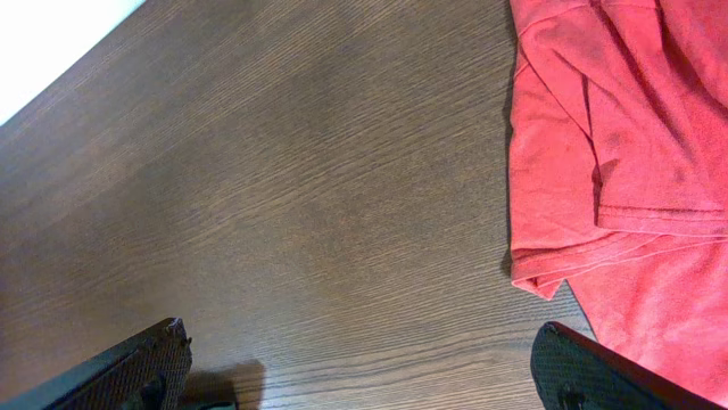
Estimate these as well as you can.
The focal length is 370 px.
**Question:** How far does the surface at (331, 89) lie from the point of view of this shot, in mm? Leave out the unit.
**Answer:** 307

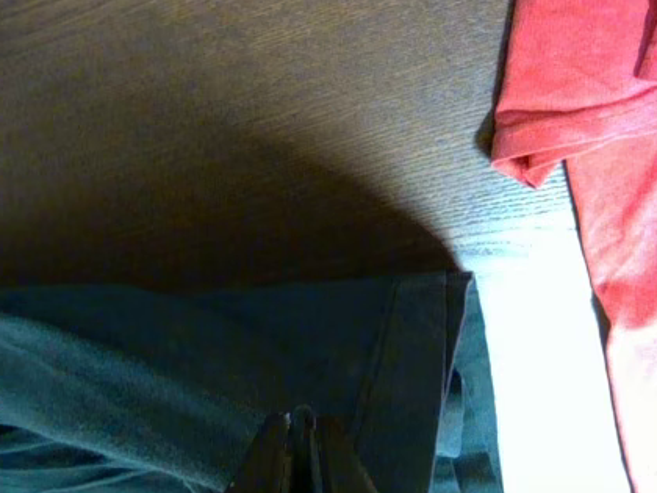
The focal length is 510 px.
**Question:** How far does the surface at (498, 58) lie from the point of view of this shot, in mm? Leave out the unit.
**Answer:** 229

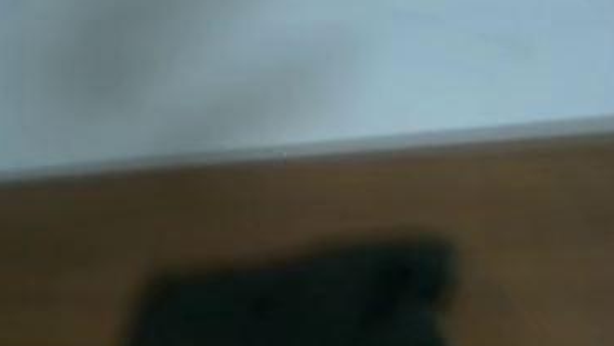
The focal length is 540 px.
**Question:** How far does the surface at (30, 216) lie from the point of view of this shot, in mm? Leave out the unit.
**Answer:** 455

